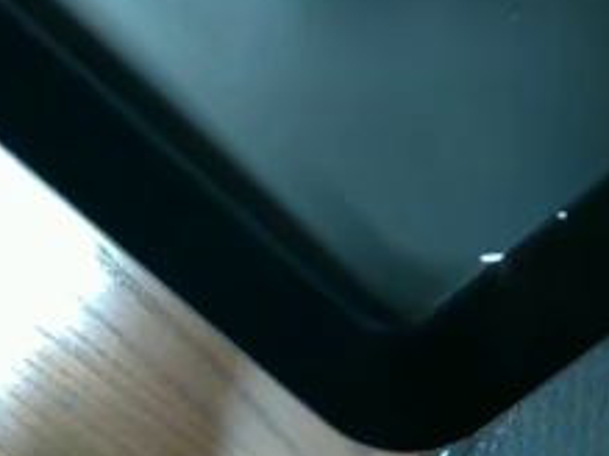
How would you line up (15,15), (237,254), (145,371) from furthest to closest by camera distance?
(145,371) → (237,254) → (15,15)

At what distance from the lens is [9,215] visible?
0.789ft

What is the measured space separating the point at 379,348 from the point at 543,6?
9.9cm

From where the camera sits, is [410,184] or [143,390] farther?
[143,390]

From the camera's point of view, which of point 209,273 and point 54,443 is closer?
point 209,273

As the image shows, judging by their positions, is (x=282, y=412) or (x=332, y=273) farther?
(x=282, y=412)

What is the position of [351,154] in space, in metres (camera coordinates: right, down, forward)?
(0.012, -0.019, 0.231)

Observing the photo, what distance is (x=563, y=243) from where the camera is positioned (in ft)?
0.773

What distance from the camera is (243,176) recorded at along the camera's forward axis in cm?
23.3

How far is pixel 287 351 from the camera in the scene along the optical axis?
0.744 ft

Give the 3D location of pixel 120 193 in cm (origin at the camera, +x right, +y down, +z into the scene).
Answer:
(-4.4, -0.8, 21.2)

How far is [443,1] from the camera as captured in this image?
0.702 feet

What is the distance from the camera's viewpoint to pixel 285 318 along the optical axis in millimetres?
235

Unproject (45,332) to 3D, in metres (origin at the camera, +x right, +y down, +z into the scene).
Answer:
(-0.074, 0.030, 0.257)

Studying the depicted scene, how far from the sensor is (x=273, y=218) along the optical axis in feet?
0.781

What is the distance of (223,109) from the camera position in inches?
8.87

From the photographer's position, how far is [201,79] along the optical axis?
0.728 ft

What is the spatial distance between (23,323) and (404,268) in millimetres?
108

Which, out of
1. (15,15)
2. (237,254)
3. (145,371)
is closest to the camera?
(15,15)

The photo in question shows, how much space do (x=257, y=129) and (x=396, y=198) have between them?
0.133ft

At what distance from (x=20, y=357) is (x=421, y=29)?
5.74 inches

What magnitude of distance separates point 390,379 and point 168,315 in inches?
2.51

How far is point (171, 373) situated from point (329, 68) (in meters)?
0.102
